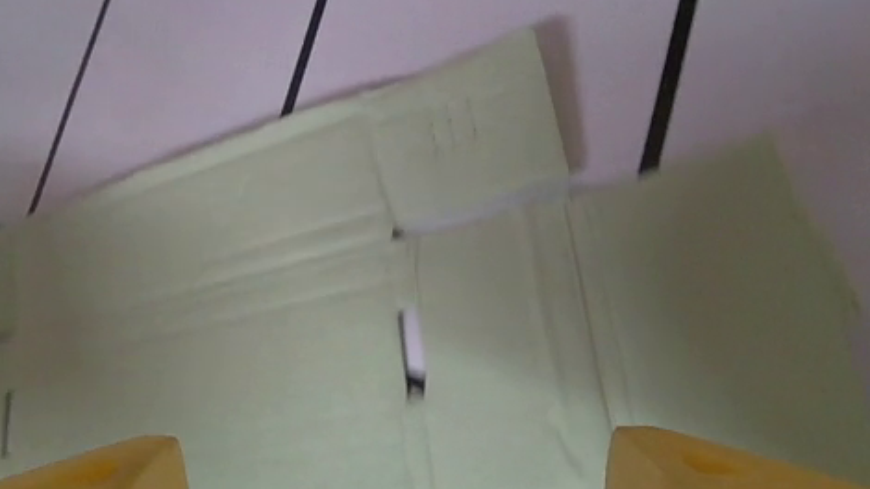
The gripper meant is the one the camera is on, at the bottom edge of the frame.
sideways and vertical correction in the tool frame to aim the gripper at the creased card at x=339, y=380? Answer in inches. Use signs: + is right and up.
[-0.4, -1.8]
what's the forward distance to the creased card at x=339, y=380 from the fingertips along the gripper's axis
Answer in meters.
0.070
